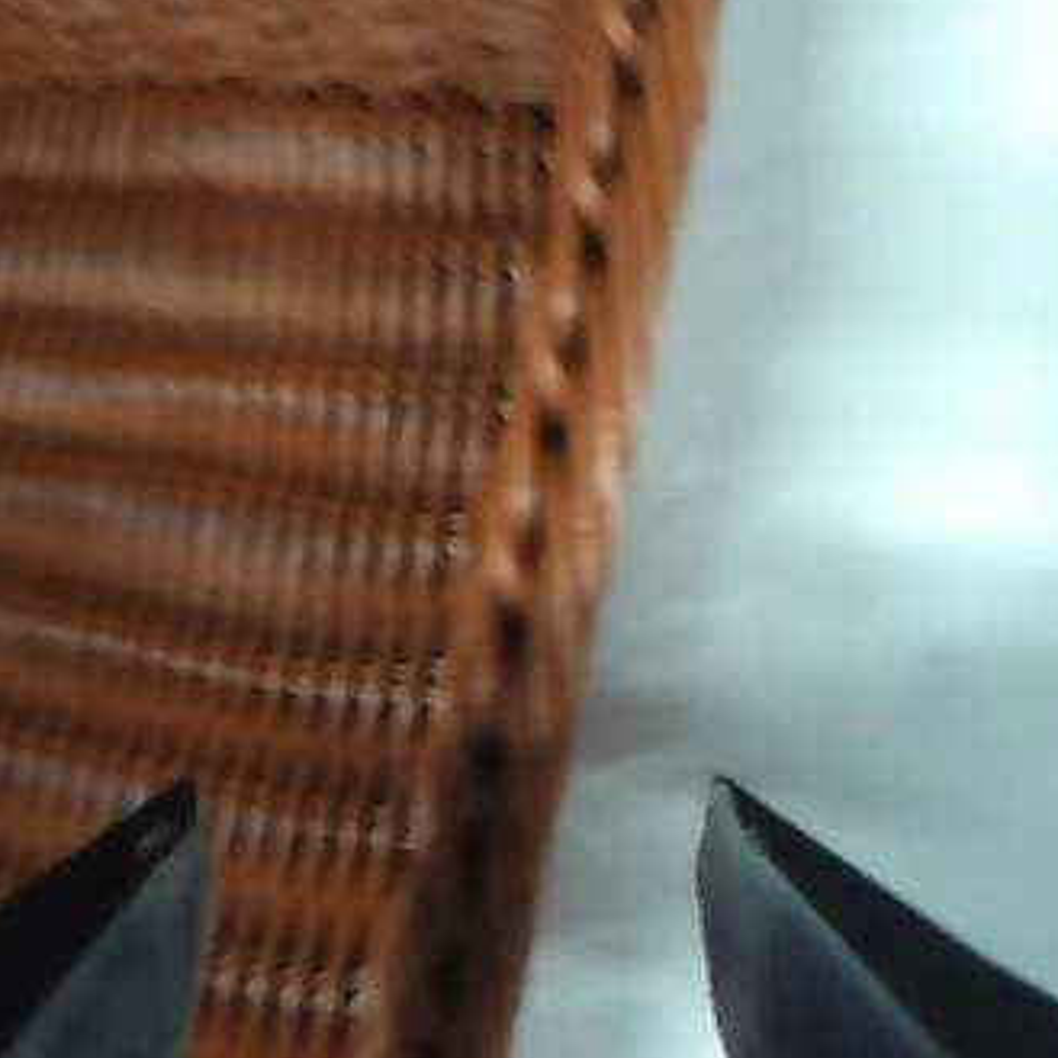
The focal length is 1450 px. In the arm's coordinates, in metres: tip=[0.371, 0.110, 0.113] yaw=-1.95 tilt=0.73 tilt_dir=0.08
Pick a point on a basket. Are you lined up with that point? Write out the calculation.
Basket: at (56, 294)
Going straight down, the gripper lands at: (692, 915)
Error right in the picture: about -0.102 m
Error up in the picture: about 0.102 m
Picture right, in the arm's axes = (cos(yaw), sin(yaw)) = (cos(-1.95), sin(-1.95)) = (-0.370, -0.929)
Picture up, in the arm's axes = (-sin(yaw), cos(yaw)) = (0.929, -0.370)
Move = error right * picture right + error up * picture up = -0.102 * (-0.370, -0.929) + 0.102 * (0.929, -0.370) = (0.132, 0.057) m
New position = tip + move = (0.371, 0.110) + (0.132, 0.057) = (0.503, 0.167) m
Length of the move = sqrt(0.132^2 + 0.057^2) = 0.144 m
Lined up (within 0.02 m)? 0.144 >= 0.02, so no
